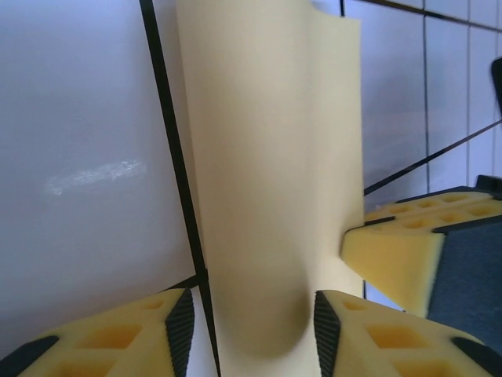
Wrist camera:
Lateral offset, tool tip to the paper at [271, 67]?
0.004 metres to the right.
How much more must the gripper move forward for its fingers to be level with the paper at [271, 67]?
0.020 metres.
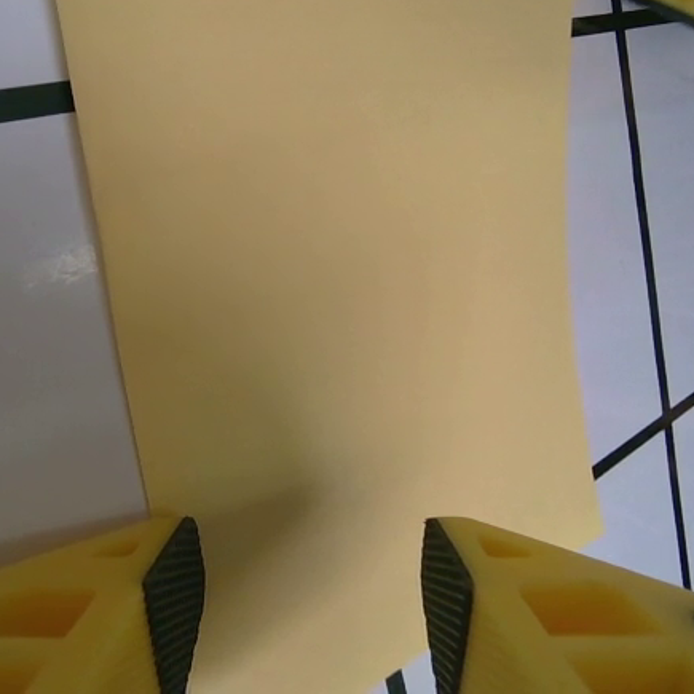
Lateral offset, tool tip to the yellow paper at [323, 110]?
0.002 metres to the right.
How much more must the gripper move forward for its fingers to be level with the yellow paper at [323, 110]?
0.038 metres.
